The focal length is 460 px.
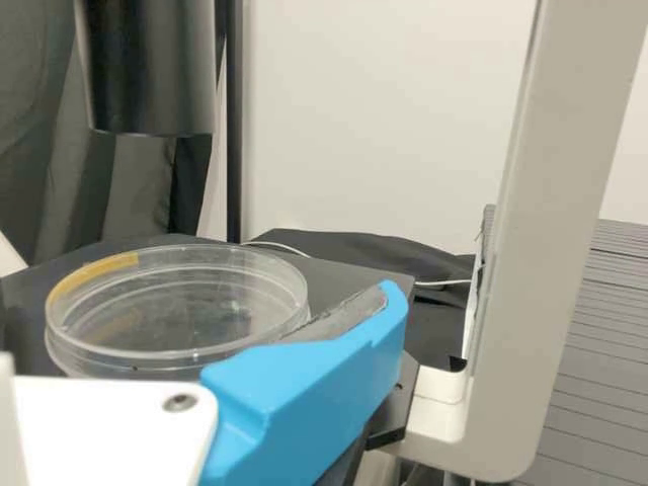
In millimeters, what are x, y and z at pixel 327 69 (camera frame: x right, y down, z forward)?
(7, -327, 865)

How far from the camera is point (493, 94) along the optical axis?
31.22 inches

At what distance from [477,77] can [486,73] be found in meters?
0.015

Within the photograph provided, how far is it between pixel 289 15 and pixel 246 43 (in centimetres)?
10.2

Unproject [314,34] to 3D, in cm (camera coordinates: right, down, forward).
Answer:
(-1.7, -38.5, 85.1)

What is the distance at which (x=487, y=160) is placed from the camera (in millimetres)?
831

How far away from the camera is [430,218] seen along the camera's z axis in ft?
2.966

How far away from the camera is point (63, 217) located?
2.678ft

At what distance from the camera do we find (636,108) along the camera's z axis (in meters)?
0.677

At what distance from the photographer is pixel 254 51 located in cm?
89.7

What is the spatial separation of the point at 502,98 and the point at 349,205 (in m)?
0.344

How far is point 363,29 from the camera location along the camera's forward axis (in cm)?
82.1

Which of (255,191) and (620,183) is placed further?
(255,191)

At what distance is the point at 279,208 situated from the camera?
3.303 ft

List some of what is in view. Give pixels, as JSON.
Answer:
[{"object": "stage", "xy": [339, 278]}]

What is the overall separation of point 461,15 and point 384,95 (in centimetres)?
17.8
